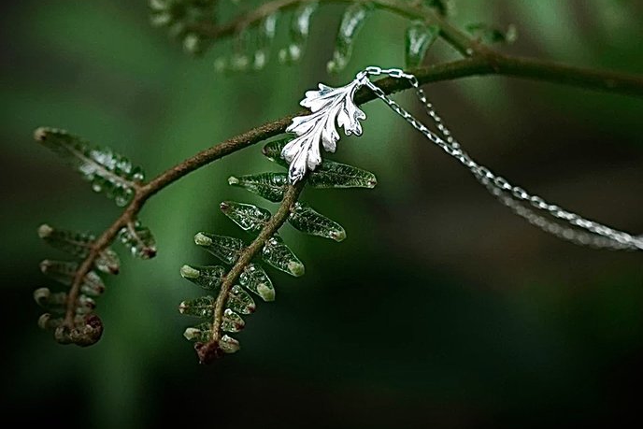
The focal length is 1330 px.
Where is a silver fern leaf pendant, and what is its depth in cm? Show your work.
Position in the image: (321, 126)
Edges: (288, 179), (362, 74)
Size in pixels = √((362 - 288)² + (179 - 74)²) = 128 px
Real size ≈ 2.1 cm
Depth = focal length · real size / size in pixels = 1330 · 2.1 / 128 = 21.8 cm
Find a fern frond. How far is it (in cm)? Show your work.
Position in the image: (256, 250)
Edges: (191, 340), (325, 163)
Size in pixels = √((325 - 191)² + (340 - 163)²) = 222 px
Real size ≈ 3.6 cm
Depth = focal length · real size / size in pixels = 1330 · 3.6 / 222 = 21.6 cm
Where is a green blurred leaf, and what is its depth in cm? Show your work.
Position in the image: (94, 164)
Edges: (37, 128), (134, 189)
Size in pixels = √((134 - 37)² + (189 - 128)²) = 115 px
Real size ≈ 1.9 cm
Depth = focal length · real size / size in pixels = 1330 · 1.9 / 115 = 22.0 cm
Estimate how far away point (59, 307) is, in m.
0.218
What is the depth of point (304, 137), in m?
0.219
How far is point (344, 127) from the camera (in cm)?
21.8
